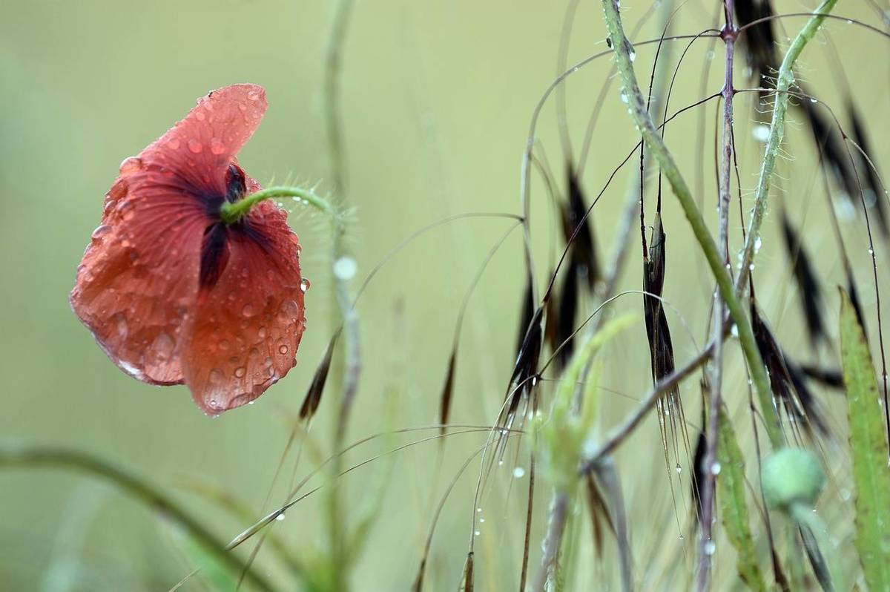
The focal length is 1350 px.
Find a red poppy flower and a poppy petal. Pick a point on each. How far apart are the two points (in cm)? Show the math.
Red poppy flower: pixel (196, 263), depth ≈ 24.1 cm
Poppy petal: pixel (161, 237), depth ≈ 24.5 cm
Difference in the image plane ≈ 0.9 cm
Depth difference = 24.5 - 24.1 = 0.4 cm
Straight-line distance = sqrt(difference in the image plane^2 + depth difference^2) = sqrt(0.9^2 + 0.4^2) = 1.0 cm
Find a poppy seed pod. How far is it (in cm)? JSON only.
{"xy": [791, 478], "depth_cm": 19.6}
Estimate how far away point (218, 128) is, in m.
0.256
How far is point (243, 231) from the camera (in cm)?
26.2
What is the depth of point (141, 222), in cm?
24.3
